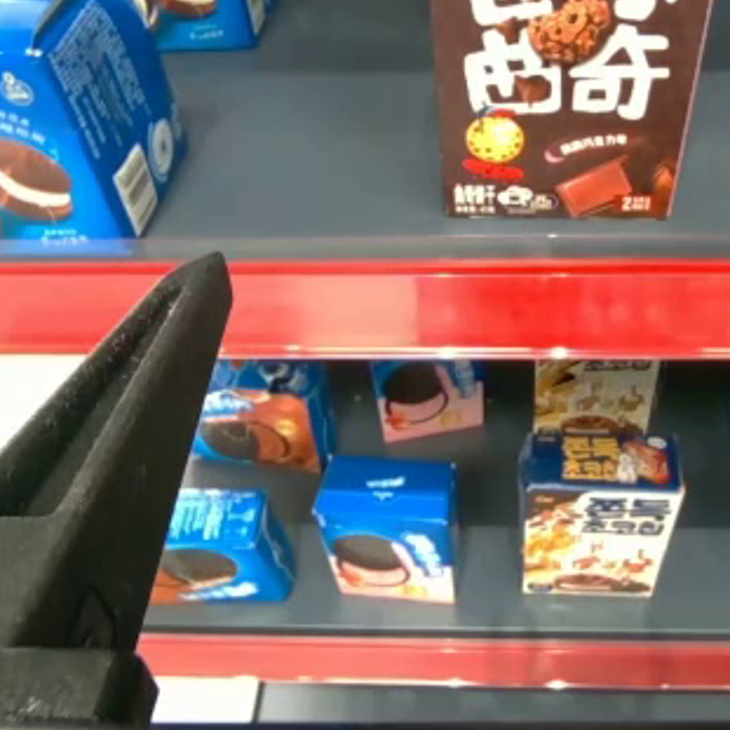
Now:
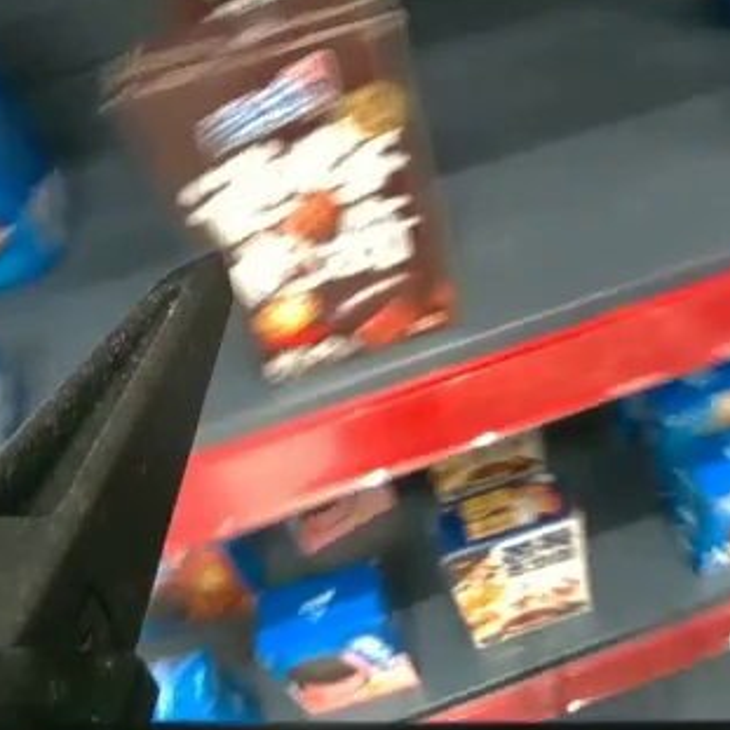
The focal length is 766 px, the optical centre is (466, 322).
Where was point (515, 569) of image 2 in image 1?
[593, 524]
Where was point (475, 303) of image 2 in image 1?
[689, 204]
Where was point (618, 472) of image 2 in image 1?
[722, 471]
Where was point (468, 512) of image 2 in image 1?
[569, 449]
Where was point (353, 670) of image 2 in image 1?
[396, 564]
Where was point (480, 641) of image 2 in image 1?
[527, 585]
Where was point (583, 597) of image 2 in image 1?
[648, 581]
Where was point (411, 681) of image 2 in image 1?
[447, 598]
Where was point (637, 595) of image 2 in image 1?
[704, 599]
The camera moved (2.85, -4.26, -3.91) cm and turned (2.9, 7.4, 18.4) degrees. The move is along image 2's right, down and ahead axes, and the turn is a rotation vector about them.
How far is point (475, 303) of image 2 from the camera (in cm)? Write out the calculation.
Match in image 1: (689, 204)
Lens distortion: small
Without the rotation = (689, 204) rotated by (-2.9, -7.4, -18.4) degrees = (545, 199)
Parallax in y = 199 - 303 = -104 px
Pixels from centre = 199 - 322 = -123 px
Depth = (focal length · move down - pixels from centre · move ahead) / parallax = (766 · (-4.26) - (-123) · (-3.91)) / (-104) = (-3263.16 - 480.93) / (-104) = -3744.09 / (-104) = 36.0 cm
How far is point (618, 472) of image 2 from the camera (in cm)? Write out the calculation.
Match in image 1: (722, 471)
Lens distortion: small
Without the rotation = (722, 471) rotated by (-2.9, -7.4, -18.4) degrees = (658, 434)
Parallax in x = 658 - 618 = 40 px
Pixels from centre = 658 - 466 = 192 px
Depth = (focal length · move right - pixels from centre · move ahead) / parallax = (766 · 2.85 - 192 · (-3.91)) / 40 = (2183.1 - (-750.72)) / 40 = 2933.82 / 40 = 73.3 cm
